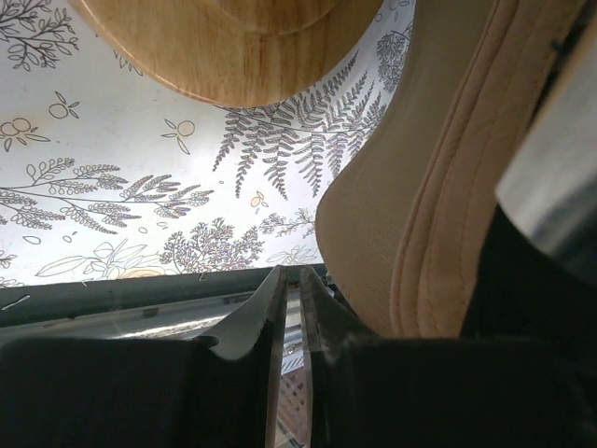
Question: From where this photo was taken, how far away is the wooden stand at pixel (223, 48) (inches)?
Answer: Approximately 5 in

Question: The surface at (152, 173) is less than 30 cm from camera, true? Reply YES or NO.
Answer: YES

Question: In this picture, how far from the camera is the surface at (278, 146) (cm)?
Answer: Approximately 22 cm

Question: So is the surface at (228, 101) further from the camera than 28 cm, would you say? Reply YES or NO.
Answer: NO

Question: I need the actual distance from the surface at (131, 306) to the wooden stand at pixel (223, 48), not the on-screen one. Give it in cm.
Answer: Approximately 17 cm

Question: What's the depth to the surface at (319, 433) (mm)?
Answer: Approximately 70 mm

